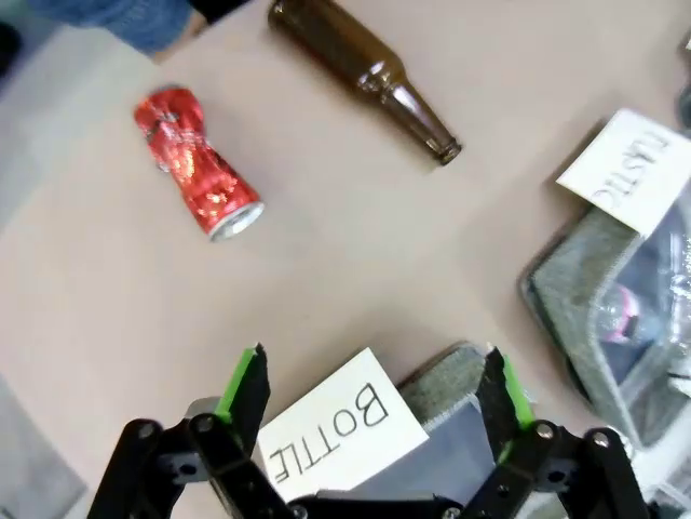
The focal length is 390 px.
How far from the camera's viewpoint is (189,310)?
0.321 meters

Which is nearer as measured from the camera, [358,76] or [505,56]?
[358,76]

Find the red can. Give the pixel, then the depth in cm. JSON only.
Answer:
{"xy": [199, 163], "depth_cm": 27.0}

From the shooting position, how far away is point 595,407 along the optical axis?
0.324 m

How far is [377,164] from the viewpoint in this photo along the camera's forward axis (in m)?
0.323

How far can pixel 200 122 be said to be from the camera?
28.7cm

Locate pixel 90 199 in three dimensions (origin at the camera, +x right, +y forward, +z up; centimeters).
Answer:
(-23.6, 30.6, 6.1)

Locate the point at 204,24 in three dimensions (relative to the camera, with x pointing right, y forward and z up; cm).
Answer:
(-13.4, 30.8, 23.0)

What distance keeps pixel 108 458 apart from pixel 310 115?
15.75 inches

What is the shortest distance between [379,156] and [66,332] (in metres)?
0.342

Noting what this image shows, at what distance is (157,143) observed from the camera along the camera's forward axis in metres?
0.271

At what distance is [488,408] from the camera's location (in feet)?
0.416

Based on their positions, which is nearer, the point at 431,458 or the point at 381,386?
the point at 381,386

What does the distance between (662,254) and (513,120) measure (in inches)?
9.59

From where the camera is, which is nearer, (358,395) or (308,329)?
(358,395)

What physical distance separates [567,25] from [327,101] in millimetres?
288

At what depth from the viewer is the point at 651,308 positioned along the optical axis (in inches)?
13.64

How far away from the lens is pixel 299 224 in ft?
1.057
